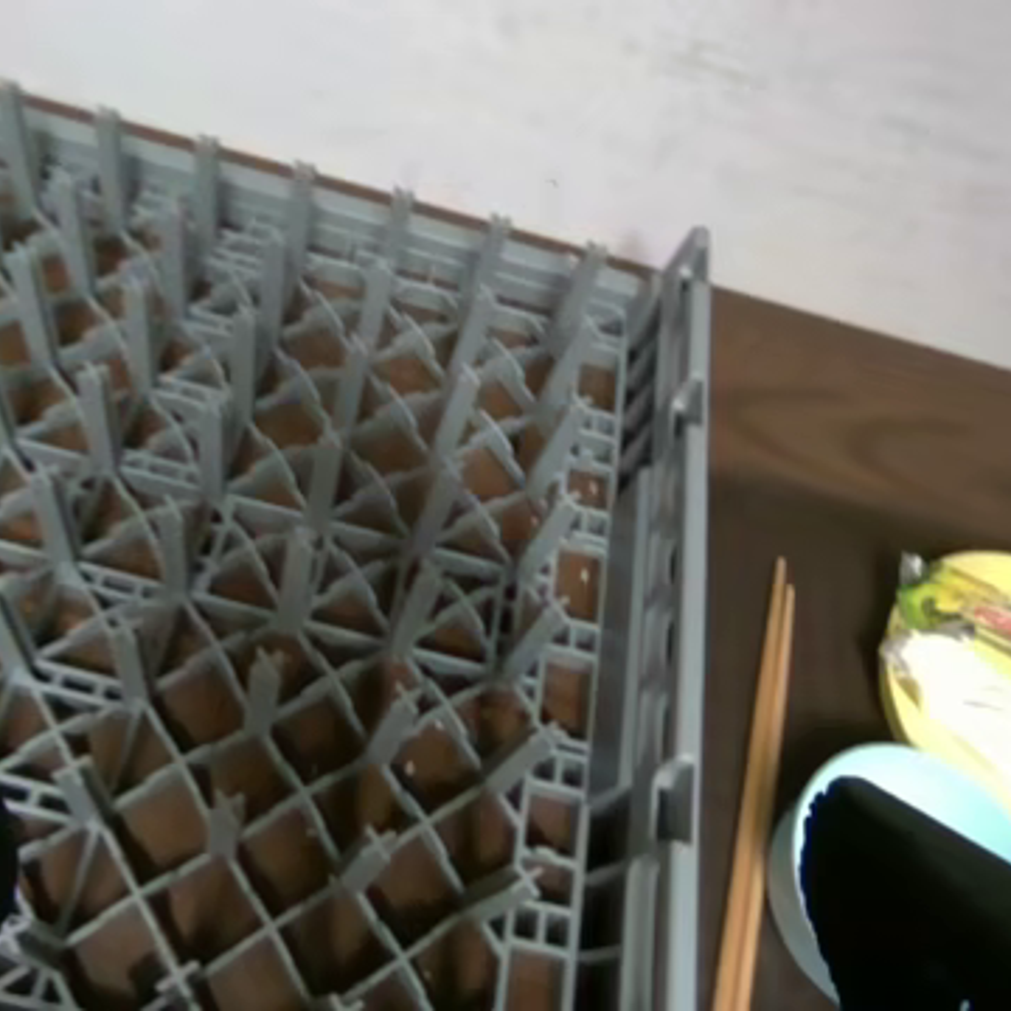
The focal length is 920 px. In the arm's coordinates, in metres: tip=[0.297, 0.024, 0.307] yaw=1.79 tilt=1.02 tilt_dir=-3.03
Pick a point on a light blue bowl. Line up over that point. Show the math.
Light blue bowl: at (905, 770)
Going straight down, the gripper lands at: (244, 1003)
Offset right in the image ≈ 0.285 m
Offset up in the image ≈ 0.095 m
Image right, in the arm's axes = (cos(yaw), sin(yaw)) = (cos(1.79), sin(1.79)) = (-0.217, 0.976)
Image up, in the arm's axes = (-sin(yaw), cos(yaw)) = (-0.976, -0.217)
Move = offset right × image right + offset up × image up = 0.285 × (-0.217, 0.976) + 0.095 × (-0.976, -0.217) = (-0.155, 0.258) m
Goal = tip + move = (0.297, 0.024) + (-0.155, 0.258) = (0.142, 0.282) m
Distance to move = √((-0.155)² + 0.258²) = 0.301 m
Already lined up (within 0.02 m)? 0.301 ≥ 0.02, so no
